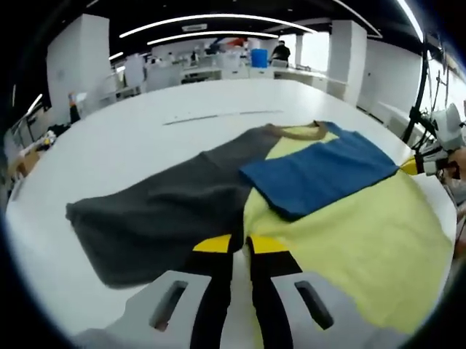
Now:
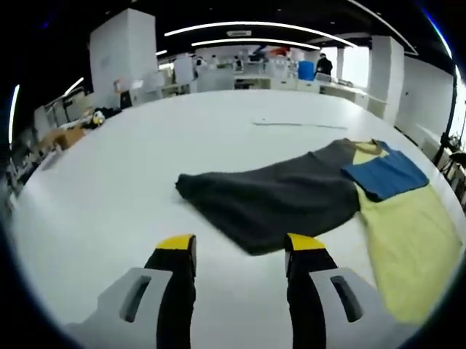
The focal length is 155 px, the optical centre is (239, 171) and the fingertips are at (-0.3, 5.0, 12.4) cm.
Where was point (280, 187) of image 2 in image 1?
[141, 210]
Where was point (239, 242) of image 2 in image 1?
[103, 274]
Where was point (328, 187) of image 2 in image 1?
[205, 204]
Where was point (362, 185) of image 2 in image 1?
[265, 194]
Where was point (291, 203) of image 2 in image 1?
[146, 233]
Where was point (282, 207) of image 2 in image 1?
[135, 238]
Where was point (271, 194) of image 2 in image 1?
[128, 222]
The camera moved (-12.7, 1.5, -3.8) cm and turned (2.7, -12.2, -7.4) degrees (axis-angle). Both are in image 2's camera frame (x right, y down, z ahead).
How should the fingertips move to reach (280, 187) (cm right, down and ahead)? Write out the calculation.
Same point in image 1: (141, 210)
Lens distortion: too large to triangulate
Estimated depth ≈ 18.7 cm
Right of the camera ≈ 5.2 cm
Down from the camera ≈ 2.0 cm
From the fingertips = (right, down, depth) - fingertips = (5.2, 2.0, 18.7) - (-0.3, 5.0, 12.4) = (5.5, -3.0, 6.3) cm
Between the fingers? no
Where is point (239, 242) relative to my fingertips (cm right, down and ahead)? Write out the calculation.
Same point in image 1: (103, 274)
Lens distortion: too large to triangulate
Estimated depth ≈ 14.0 cm
Right of the camera ≈ 0.0 cm
Down from the camera ≈ 7.0 cm
From the fingertips = (right, down, depth) - fingertips = (0.0, 7.0, 14.0) - (-0.3, 5.0, 12.4) = (0.3, 2.0, 1.6) cm
Between the fingers? no
